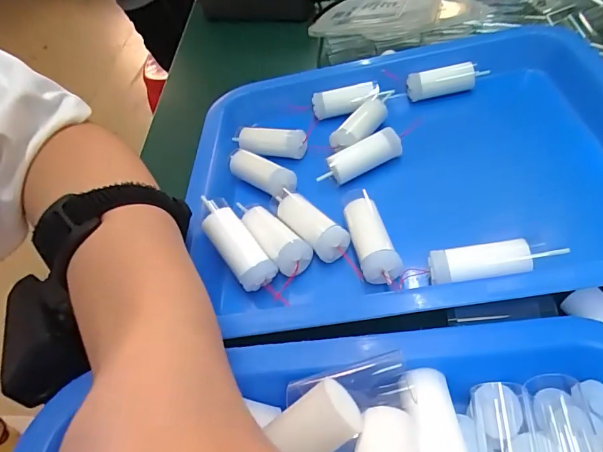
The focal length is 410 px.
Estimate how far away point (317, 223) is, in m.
0.234
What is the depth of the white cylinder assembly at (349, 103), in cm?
31.9
